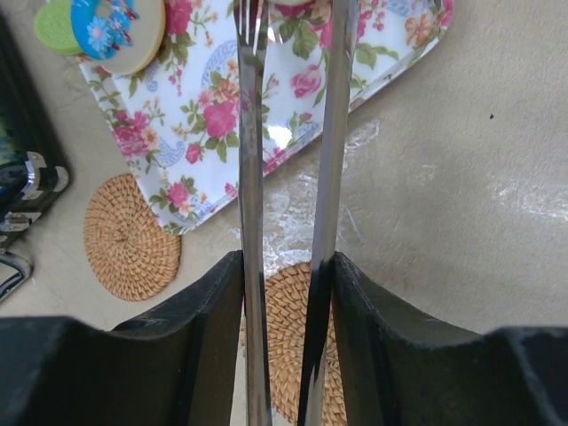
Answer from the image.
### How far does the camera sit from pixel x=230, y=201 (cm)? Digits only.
21.5

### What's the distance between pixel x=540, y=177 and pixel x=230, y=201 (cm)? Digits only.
16.3

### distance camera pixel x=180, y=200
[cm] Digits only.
24.6

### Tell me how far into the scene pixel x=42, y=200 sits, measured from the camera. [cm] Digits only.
28.6

